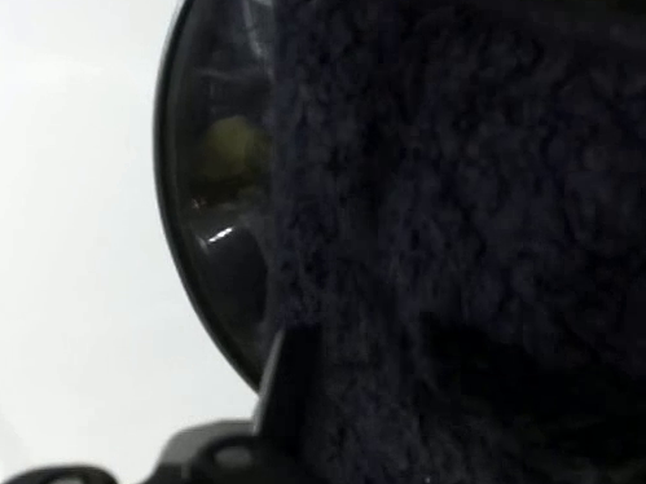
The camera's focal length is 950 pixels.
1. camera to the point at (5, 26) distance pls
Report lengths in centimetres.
35.7 cm.
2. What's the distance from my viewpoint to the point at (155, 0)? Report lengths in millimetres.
346 mm.
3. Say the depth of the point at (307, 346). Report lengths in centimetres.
14.8 cm.
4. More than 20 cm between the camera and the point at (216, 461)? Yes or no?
No.
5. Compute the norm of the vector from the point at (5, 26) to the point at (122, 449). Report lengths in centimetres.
19.2 cm.
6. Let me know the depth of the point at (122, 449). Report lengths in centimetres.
43.8 cm.
